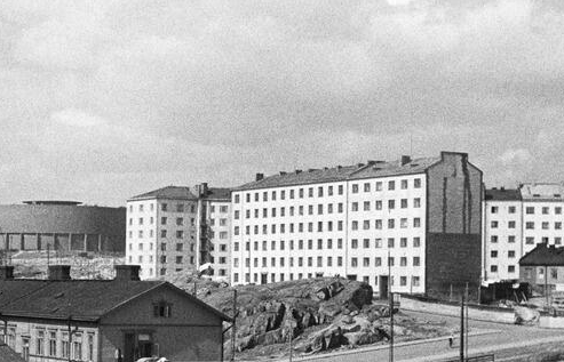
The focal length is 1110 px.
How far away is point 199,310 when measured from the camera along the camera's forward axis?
183ft

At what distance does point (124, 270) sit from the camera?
59.3 m

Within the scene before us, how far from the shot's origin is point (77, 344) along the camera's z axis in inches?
2170

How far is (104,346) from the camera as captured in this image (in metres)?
53.4

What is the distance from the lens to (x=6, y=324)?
6183 cm

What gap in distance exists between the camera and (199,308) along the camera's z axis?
183 ft
